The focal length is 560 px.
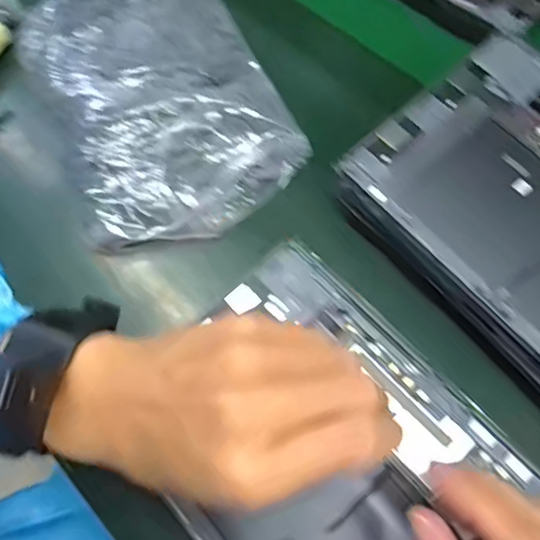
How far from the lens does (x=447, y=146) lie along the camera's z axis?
0.378 meters

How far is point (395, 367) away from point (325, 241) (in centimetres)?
11.1

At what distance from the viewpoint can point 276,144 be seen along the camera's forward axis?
43.3cm

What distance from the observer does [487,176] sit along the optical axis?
371 millimetres

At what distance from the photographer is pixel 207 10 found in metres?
0.464

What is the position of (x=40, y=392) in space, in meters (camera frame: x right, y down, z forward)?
(-0.089, 0.047, 0.220)

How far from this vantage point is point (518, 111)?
38.3cm

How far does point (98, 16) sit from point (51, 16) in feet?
0.152

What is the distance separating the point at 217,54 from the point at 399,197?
198 millimetres

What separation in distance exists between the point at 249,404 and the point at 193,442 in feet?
0.086

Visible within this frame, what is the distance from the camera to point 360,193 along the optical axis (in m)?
0.371

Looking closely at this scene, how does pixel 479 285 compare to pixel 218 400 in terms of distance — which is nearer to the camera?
pixel 218 400

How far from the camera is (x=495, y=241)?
35.7 centimetres

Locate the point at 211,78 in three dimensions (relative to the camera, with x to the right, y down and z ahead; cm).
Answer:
(-4.7, -15.4, 44.2)

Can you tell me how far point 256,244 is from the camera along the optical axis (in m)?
0.429

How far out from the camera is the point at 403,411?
1.152 feet

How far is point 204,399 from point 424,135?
251mm

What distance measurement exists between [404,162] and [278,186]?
102mm

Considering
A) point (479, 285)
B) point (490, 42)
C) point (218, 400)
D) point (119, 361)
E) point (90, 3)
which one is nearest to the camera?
point (218, 400)

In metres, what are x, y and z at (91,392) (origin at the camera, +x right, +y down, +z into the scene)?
(-0.080, 0.054, 0.255)

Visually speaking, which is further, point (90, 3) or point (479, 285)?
point (90, 3)

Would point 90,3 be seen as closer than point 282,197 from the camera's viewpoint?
No

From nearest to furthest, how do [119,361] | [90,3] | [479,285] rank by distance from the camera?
[119,361], [479,285], [90,3]
